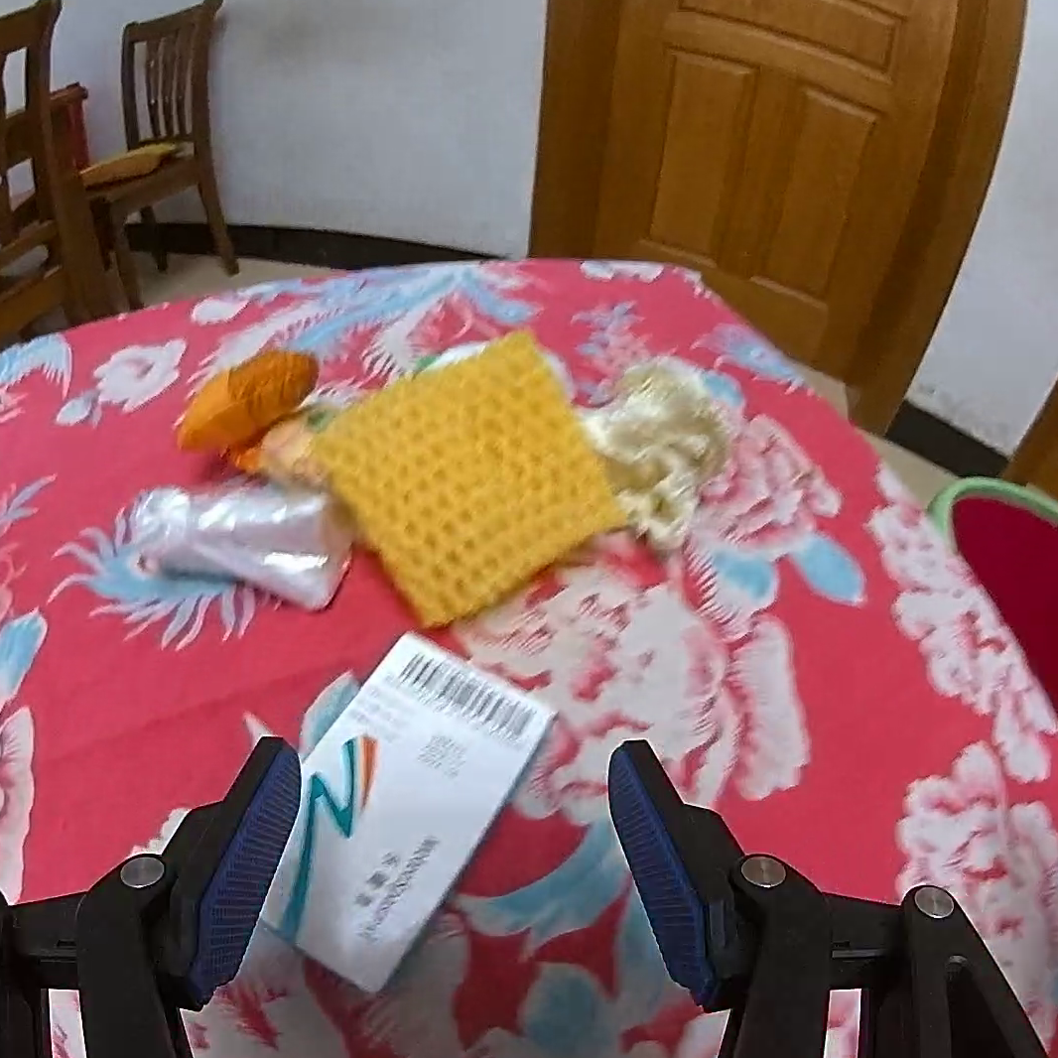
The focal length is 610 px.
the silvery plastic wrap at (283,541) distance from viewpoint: 191 mm.
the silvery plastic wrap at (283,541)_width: 31 mm.
